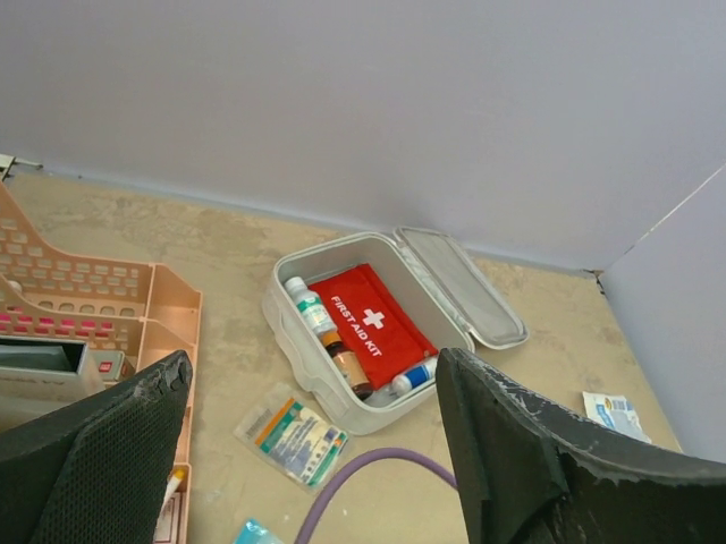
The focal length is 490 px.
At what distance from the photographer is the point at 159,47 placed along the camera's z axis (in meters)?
0.63

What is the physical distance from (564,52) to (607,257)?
0.53m

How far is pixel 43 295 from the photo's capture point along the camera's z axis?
0.59 m

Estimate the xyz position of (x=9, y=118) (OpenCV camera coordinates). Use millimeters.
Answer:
(-503, -218, 673)

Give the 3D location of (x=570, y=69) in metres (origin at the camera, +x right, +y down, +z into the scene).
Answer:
(0.306, -0.299, 0.729)

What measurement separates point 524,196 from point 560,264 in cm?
23.7

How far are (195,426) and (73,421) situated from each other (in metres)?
0.53

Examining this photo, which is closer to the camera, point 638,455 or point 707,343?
point 638,455

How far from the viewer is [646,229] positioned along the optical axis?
40.26 inches

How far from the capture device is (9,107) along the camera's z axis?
0.66 m

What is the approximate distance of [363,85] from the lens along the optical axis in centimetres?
70.7

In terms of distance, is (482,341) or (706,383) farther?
(706,383)

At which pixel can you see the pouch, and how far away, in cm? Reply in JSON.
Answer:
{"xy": [370, 323], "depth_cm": 73.5}

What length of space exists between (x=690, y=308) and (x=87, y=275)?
3.319 ft

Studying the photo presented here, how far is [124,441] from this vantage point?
0.331 feet

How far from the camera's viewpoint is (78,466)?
84 mm

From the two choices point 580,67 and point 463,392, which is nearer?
point 463,392

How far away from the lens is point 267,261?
0.77m
